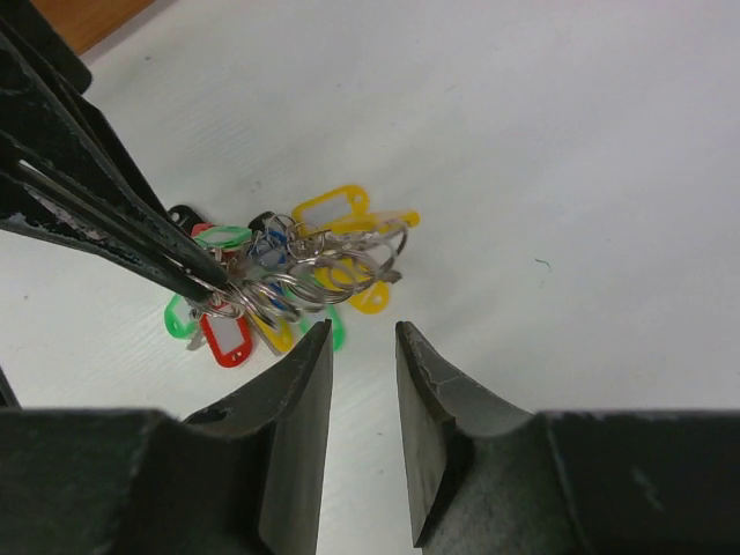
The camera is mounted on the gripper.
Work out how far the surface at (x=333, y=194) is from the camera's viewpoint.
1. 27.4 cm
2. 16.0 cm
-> 1
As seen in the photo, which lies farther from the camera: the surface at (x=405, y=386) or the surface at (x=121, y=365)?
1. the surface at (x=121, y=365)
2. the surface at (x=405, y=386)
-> 1
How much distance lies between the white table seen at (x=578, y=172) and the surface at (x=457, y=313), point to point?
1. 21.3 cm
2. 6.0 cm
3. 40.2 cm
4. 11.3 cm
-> 4
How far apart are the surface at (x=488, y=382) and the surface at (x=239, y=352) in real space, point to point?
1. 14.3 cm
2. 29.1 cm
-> 1
